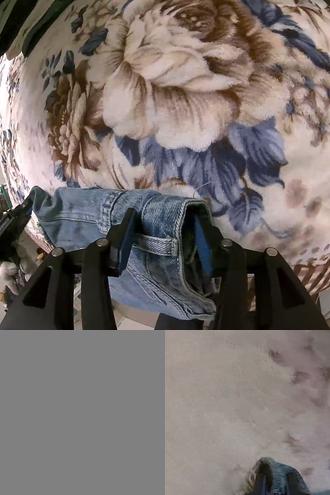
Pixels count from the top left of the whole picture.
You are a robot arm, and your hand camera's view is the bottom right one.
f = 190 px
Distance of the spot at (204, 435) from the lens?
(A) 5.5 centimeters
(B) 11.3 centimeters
B
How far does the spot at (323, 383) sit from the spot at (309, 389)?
2.0 centimeters
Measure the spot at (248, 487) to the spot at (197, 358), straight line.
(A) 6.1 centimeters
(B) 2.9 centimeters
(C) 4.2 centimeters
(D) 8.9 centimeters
D
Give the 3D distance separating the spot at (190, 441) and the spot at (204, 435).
1.0 centimeters
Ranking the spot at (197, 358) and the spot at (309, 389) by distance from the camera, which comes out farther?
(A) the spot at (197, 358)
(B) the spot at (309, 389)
B
